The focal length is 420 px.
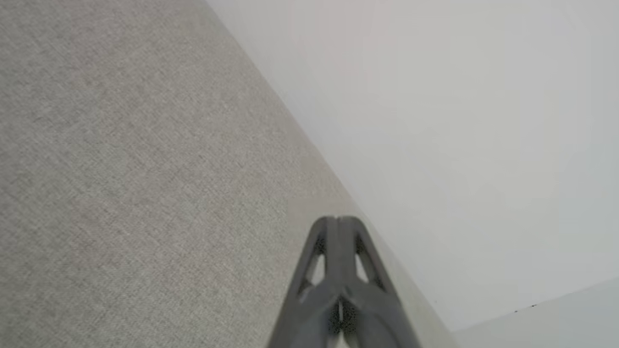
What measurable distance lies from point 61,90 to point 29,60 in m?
0.02

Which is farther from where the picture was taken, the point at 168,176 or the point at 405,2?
the point at 405,2

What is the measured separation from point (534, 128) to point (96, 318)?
0.62 metres

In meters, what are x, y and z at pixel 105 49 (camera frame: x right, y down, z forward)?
(-0.123, -0.076, 0.258)

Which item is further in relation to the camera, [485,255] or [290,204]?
[485,255]

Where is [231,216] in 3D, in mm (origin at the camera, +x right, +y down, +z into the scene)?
(-50, 27, 279)

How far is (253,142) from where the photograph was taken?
1.141ft

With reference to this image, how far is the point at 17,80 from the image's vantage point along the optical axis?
201 millimetres

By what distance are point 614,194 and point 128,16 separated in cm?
74.0

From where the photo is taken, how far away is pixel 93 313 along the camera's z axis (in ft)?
0.60

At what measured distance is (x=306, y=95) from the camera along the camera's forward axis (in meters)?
0.64

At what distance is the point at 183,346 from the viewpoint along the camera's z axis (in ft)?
0.69

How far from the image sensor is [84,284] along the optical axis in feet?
0.61

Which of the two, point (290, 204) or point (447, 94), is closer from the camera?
point (290, 204)

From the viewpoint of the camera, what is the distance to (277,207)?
32.9 cm

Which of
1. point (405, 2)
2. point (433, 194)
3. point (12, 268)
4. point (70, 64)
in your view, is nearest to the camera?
point (12, 268)

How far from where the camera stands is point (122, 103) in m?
0.25

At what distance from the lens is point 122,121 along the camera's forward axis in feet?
0.79

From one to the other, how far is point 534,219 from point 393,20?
1.407 feet

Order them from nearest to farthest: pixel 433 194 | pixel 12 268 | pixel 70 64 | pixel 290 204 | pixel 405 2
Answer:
pixel 12 268, pixel 70 64, pixel 290 204, pixel 405 2, pixel 433 194

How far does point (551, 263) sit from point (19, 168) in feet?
2.72

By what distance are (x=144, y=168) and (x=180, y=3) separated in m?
0.20

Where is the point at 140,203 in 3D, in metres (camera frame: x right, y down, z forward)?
(-0.088, 0.015, 0.226)
